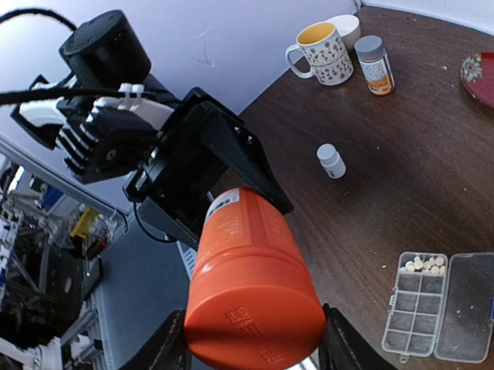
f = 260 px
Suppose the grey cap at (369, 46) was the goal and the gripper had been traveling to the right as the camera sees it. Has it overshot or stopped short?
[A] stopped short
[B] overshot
A
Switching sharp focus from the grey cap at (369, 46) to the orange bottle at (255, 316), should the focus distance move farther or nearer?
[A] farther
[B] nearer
B
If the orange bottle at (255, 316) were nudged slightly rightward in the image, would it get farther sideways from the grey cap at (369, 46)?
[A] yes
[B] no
B
